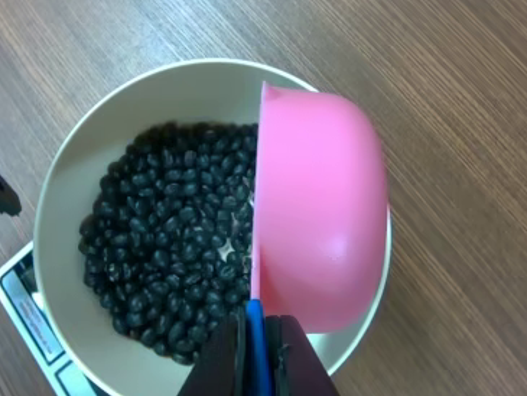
Operator: How far would my fingertips travel in a straight line to get to the pink scoop @ [321, 184]?
Robot: 4.5 cm
Operator: sideways and vertical correction to aim the gripper at the white bowl @ [205, 88]?
Robot: Left: 3.1 cm; up: 0.4 cm
Operator: Along the approach vector, what's the offset from the TCP to the white bowl @ [205, 88]?
Robot: 17.4 cm
